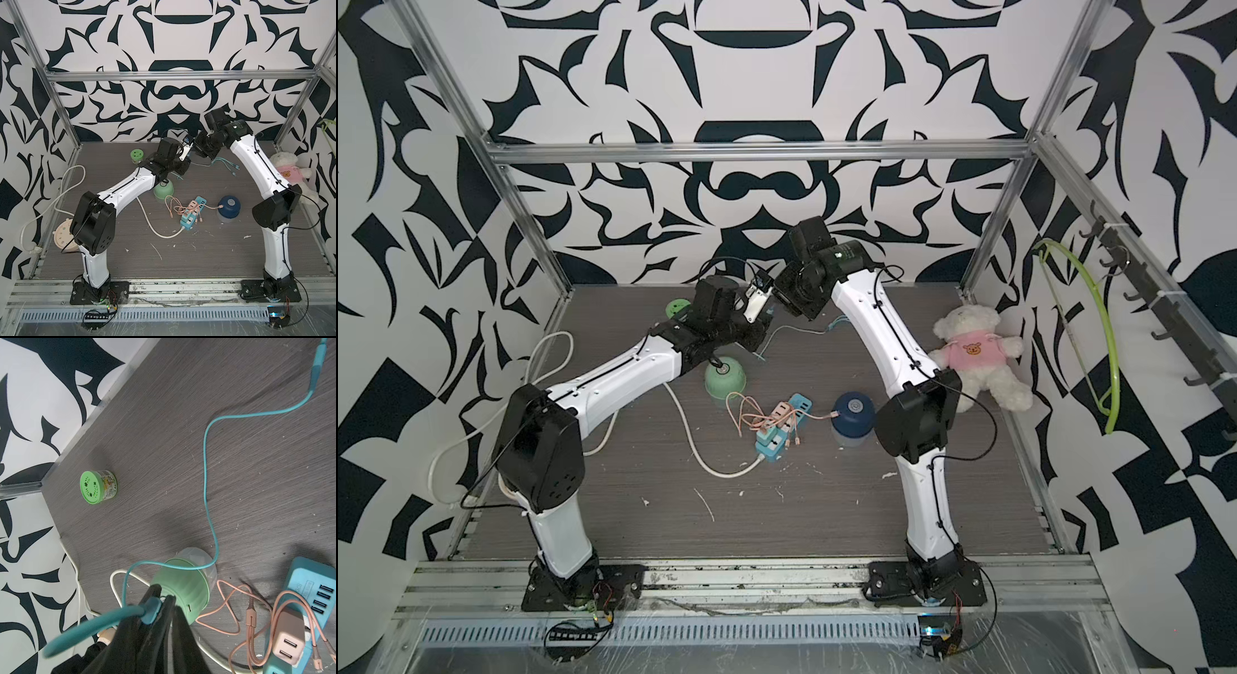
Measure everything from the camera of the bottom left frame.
Along the camera's viewing axis, the small bright-green lidded jar at pixel [97, 486] is 393 millimetres out.
Side to side, the width of the small bright-green lidded jar at pixel [97, 486] is about 84 millimetres.
In this image, the depth of the mint green grinder at pixel [181, 588] is roughly 255 millimetres.
